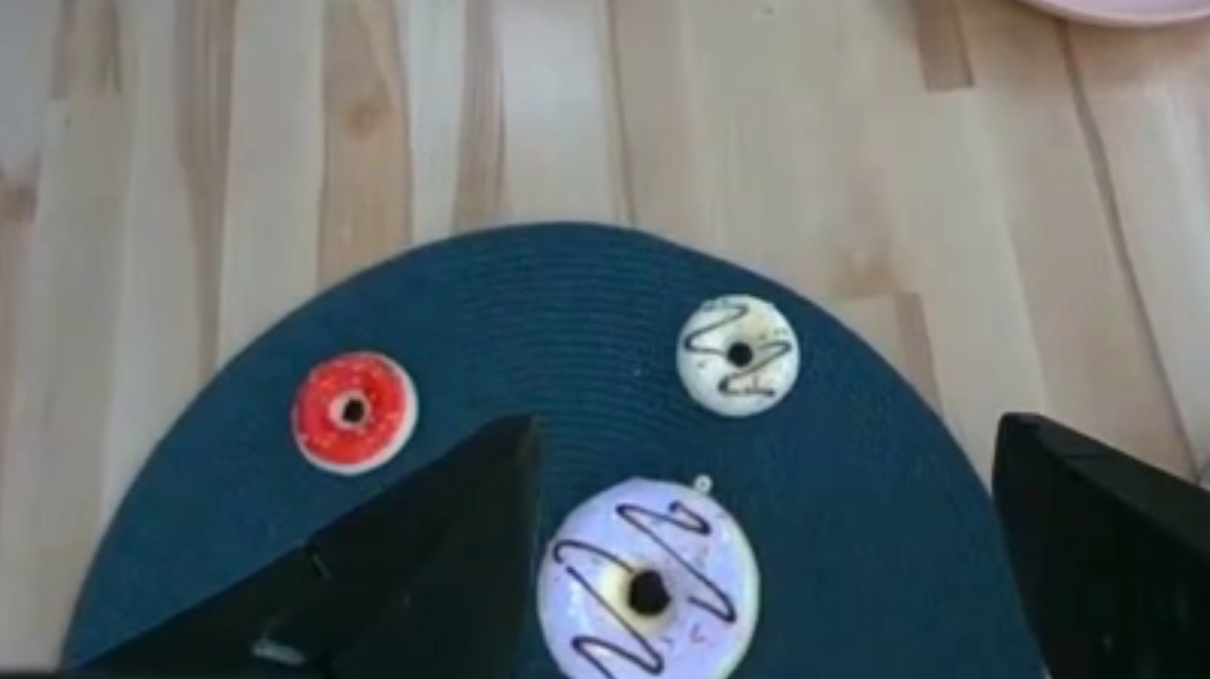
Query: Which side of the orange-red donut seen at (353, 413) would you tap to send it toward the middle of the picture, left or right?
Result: left
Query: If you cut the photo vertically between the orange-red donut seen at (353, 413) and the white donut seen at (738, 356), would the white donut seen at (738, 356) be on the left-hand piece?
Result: no
